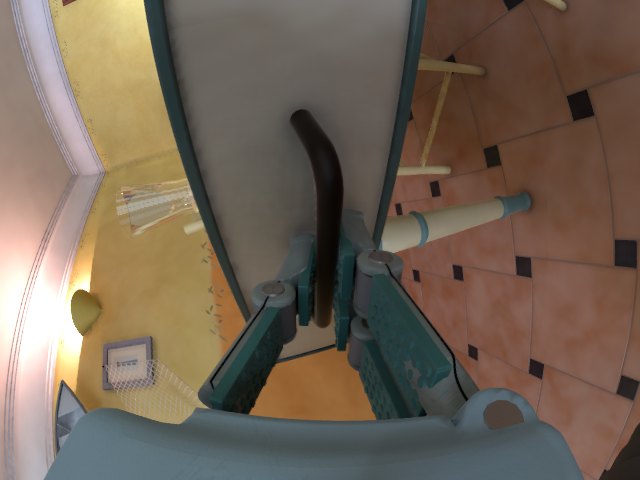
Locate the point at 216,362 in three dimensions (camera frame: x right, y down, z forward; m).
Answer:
(-0.519, 0.614, 1.304)

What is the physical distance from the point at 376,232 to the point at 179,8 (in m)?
0.14

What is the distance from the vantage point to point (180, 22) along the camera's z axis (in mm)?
63

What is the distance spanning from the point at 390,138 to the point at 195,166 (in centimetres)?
8.4

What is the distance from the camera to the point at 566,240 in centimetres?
57.6

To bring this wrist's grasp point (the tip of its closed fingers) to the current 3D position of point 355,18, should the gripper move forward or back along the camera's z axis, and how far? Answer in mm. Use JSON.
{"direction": "back", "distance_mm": 51}

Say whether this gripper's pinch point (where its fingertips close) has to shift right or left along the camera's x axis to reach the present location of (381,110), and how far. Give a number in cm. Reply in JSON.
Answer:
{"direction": "right", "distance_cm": 2.3}

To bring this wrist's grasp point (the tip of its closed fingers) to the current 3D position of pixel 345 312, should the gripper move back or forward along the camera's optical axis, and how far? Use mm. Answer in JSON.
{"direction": "back", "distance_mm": 24}

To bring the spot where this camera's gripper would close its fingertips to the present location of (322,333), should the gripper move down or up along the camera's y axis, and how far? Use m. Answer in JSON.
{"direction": "down", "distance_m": 0.075}

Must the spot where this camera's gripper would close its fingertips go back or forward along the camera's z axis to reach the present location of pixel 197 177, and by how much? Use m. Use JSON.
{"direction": "back", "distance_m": 0.026}

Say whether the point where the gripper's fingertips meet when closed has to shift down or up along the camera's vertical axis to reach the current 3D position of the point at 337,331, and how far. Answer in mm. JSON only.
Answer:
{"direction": "down", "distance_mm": 24}

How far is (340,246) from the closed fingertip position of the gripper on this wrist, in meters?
0.03

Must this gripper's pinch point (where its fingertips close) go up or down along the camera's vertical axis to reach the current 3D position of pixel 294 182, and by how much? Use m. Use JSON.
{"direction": "up", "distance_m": 0.037}

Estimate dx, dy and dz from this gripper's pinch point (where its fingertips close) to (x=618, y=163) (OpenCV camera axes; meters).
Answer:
(0.656, -0.181, 0.250)

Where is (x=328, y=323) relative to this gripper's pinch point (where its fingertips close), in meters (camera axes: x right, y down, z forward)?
(0.002, 0.033, 0.023)

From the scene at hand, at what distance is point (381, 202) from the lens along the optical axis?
0.15 m

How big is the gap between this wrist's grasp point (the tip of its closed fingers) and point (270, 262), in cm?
4.3

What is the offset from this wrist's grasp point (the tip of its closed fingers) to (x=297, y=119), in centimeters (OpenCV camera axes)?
(-1.0, -5.5, -3.3)

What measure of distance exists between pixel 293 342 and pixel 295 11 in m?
0.25

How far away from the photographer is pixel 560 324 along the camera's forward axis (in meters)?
0.62
